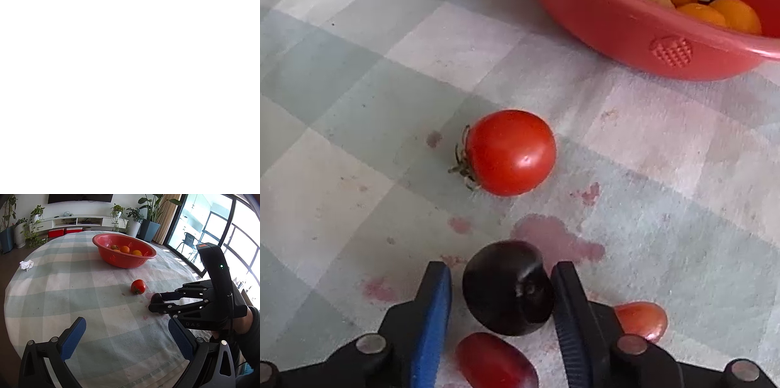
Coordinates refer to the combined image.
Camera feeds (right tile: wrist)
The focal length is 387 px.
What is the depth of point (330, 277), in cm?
13.0
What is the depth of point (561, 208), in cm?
14.5
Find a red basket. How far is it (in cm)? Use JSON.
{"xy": [674, 55], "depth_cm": 14.4}
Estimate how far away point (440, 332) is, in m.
0.100
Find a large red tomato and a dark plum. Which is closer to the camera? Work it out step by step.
Large red tomato: pixel (510, 152), depth ≈ 12.8 cm
Dark plum: pixel (507, 295), depth ≈ 10.7 cm
Depths: 10.7 < 12.8
Closer: dark plum
